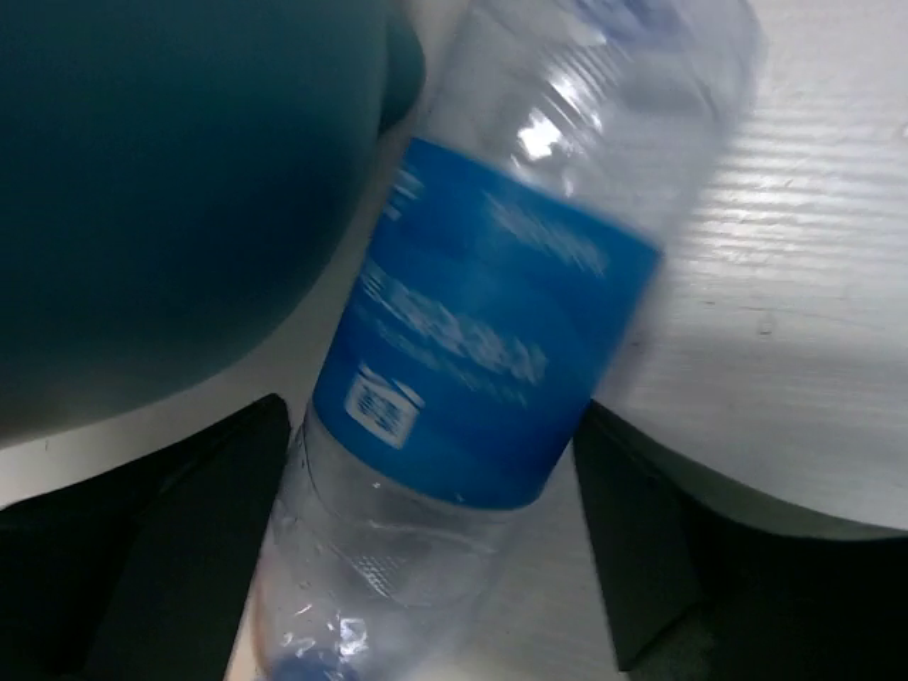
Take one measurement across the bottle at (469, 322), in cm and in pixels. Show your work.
True size ≈ 5.8 cm
Opposite edges: (359, 274), (598, 380)
Size in the image = √((598 - 359)² + (380 - 274)²) = 261 px
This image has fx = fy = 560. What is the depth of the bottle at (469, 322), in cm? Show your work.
Distance = focal length × true size / size in the image = 560 × 5.8 / 261 = 12.4 cm
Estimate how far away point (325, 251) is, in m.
0.160
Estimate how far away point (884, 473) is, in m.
0.131
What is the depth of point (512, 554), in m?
0.170
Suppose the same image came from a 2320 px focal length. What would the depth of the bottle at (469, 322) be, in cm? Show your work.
Distance = focal length × true size / size in the image = 2320 × 5.8 / 261 = 51.6 cm
